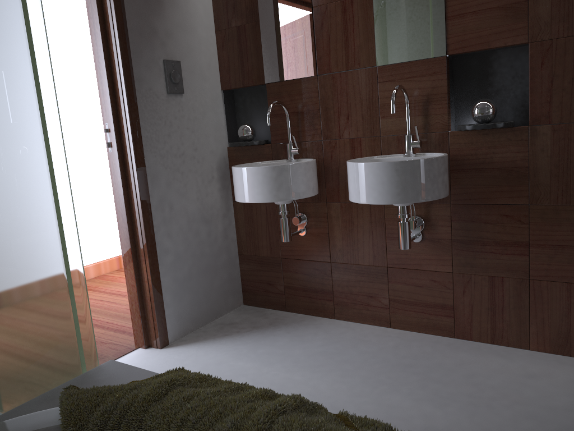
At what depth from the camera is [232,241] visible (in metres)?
2.92

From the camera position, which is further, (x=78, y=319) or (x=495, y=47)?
(x=495, y=47)

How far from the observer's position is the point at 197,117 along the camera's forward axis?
2.65m

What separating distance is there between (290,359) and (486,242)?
3.32ft

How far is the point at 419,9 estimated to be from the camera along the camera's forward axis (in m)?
2.12

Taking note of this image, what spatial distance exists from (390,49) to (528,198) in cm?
87

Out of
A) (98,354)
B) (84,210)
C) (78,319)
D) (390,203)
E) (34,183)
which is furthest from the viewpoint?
(84,210)

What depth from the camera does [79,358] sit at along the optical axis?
1.28 metres

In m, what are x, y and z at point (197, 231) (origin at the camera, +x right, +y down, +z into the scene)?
(-0.48, 0.09, 2.67)

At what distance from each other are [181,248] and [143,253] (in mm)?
231

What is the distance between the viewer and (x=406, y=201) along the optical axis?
6.28ft

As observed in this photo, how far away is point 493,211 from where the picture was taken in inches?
83.2

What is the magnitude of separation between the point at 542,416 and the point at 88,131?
11.6ft

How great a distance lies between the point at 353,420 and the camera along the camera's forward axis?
0.91m

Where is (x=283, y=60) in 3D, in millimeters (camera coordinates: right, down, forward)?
(-19, -790, 2542)

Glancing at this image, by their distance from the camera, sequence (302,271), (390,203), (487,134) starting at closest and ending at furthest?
1. (390,203)
2. (487,134)
3. (302,271)

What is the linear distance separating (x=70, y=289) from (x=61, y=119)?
2848 mm

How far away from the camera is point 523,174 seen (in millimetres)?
2022

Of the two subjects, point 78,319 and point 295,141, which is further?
point 295,141

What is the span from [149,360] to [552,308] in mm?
1804

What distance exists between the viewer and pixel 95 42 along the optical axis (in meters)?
2.28

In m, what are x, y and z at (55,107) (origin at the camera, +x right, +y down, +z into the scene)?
(-0.56, -0.26, 1.21)
